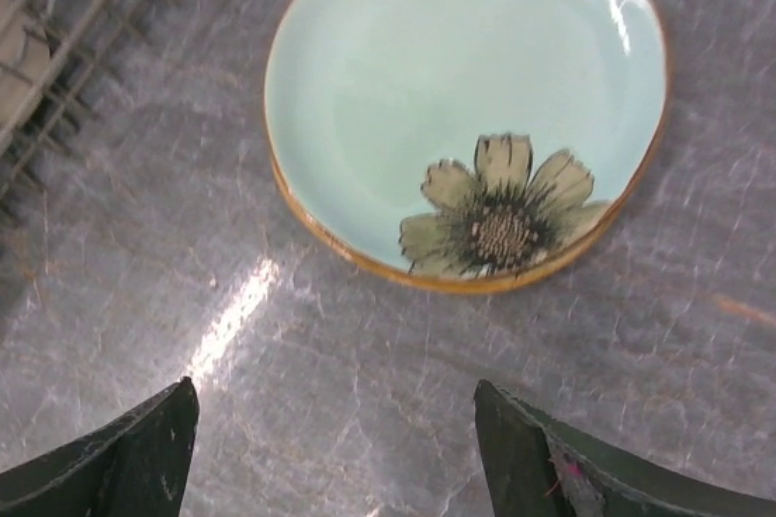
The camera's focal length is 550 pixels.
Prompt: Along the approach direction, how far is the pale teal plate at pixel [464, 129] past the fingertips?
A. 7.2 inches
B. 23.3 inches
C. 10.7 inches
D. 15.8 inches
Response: A.

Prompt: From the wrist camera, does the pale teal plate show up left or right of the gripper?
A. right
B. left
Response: A.

